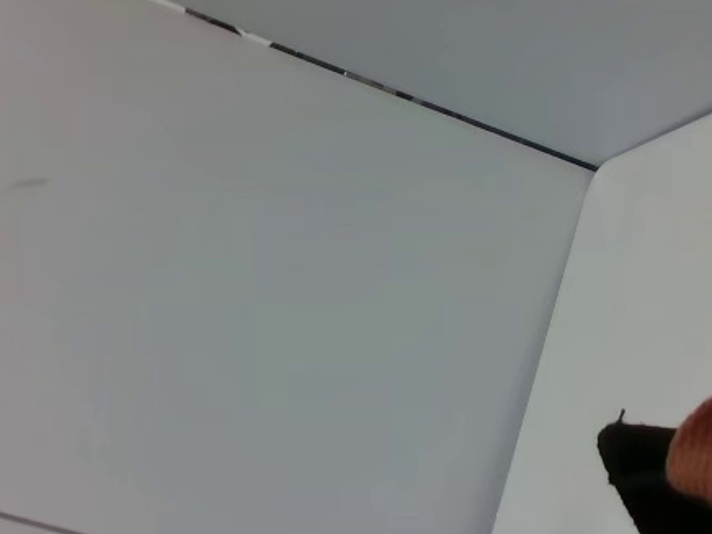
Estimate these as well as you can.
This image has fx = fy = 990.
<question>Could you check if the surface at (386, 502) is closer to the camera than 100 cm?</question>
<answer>yes</answer>
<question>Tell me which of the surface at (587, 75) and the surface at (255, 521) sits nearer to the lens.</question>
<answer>the surface at (587, 75)</answer>
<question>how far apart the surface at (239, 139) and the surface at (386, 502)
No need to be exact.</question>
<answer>31 cm</answer>
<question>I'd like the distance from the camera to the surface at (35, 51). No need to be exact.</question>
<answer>74 cm</answer>
